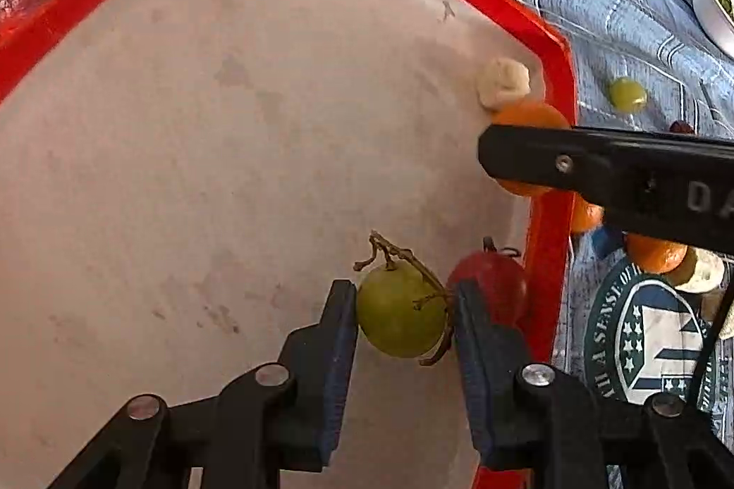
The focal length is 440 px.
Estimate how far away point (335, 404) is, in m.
0.080
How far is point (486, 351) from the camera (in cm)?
8.8
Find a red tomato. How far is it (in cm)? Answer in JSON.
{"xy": [501, 280], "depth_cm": 13.8}
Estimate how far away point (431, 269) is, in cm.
15.4
